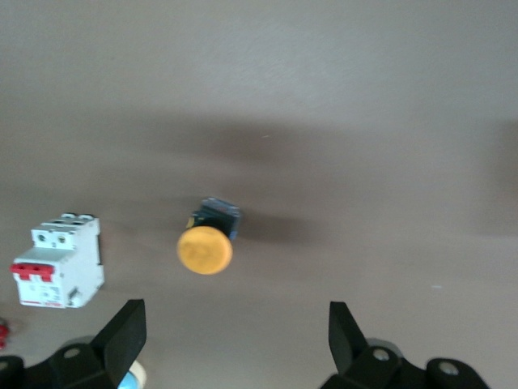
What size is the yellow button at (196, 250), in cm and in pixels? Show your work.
Physical size ≈ 4.1 cm
Edges: (177, 250), (231, 250)
Apparent size = 231 - 177 = 54 px
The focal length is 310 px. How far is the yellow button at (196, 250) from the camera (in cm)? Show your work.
Depth = focal length × physical size / apparent size = 310 × 4.1 / 54 = 23.5 cm
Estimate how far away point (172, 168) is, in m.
0.29
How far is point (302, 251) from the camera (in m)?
0.32
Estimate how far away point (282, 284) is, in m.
0.33
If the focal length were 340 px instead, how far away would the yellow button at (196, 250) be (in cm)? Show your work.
Depth = focal length × physical size / apparent size = 340 × 4.1 / 54 = 25.8 cm
